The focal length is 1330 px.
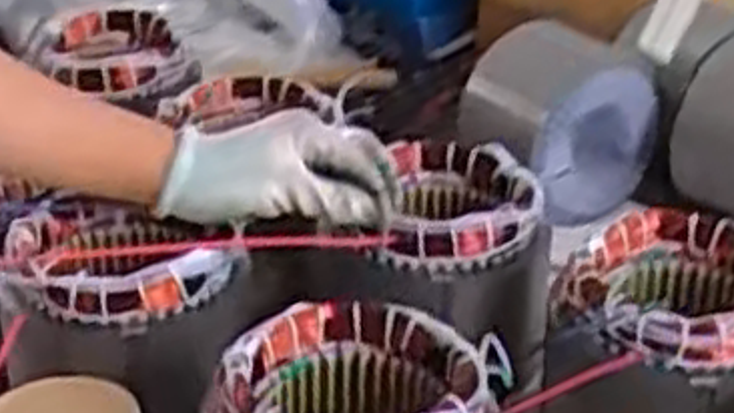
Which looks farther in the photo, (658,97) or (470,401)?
(658,97)

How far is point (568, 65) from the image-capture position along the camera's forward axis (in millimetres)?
1201

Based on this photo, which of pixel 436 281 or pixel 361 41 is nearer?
pixel 436 281

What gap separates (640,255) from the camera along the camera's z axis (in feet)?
2.821

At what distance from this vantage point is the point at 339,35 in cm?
152.7

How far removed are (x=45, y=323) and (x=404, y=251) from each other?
9.06 inches

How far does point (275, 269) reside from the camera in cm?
86.4

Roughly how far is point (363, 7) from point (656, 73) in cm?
50.2

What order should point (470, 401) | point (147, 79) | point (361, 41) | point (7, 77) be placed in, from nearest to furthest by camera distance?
point (470, 401) → point (7, 77) → point (147, 79) → point (361, 41)

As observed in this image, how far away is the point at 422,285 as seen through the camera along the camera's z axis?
87.6 centimetres

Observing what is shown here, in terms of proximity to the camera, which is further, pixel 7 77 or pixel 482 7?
pixel 482 7

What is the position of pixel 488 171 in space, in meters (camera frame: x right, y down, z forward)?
(0.089, -0.026, 0.973)

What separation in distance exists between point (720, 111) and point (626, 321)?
0.480 metres

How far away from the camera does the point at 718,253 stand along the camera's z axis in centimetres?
85.4

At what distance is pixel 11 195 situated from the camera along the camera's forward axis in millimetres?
934

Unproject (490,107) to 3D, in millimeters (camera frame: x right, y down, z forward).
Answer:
(113, -91, 1220)

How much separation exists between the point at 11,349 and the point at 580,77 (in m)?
0.597

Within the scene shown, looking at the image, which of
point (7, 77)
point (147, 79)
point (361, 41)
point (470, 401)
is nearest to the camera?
point (470, 401)

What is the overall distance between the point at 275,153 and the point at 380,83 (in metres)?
0.737

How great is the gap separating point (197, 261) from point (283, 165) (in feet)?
0.266

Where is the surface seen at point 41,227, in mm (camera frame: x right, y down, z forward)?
(-218, 14, 894)

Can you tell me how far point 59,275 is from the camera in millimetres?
813

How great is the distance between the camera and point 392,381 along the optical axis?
768mm
